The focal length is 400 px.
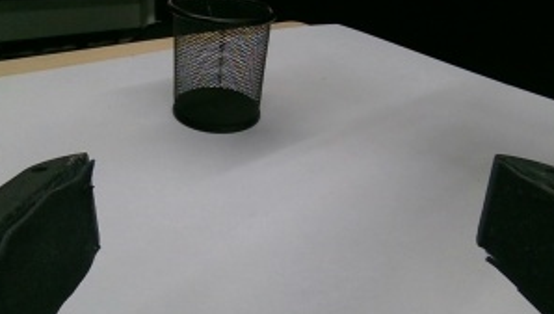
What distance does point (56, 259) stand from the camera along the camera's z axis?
73mm

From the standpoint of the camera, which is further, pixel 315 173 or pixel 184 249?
pixel 315 173

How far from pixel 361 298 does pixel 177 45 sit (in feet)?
0.783

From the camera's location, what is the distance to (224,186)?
29.5 cm

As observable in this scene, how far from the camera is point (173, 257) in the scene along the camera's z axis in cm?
23.2

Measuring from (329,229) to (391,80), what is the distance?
312 mm

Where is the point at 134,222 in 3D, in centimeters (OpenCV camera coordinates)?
(-9.0, 4.1, 25.2)

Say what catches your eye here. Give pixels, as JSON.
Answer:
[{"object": "mesh cup", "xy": [222, 60]}]

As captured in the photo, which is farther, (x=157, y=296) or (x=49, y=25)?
(x=49, y=25)

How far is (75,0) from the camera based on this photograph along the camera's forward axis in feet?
5.245

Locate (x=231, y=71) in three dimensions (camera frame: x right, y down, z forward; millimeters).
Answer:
(-37, -69, 330)

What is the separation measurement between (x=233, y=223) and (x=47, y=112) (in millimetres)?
211

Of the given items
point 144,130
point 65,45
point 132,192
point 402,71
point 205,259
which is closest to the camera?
point 205,259

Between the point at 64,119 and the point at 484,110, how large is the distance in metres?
0.450

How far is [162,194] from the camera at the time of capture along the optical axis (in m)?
0.279

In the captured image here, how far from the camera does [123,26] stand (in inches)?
70.78

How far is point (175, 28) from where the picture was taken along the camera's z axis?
1.058ft

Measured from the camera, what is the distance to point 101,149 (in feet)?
1.025
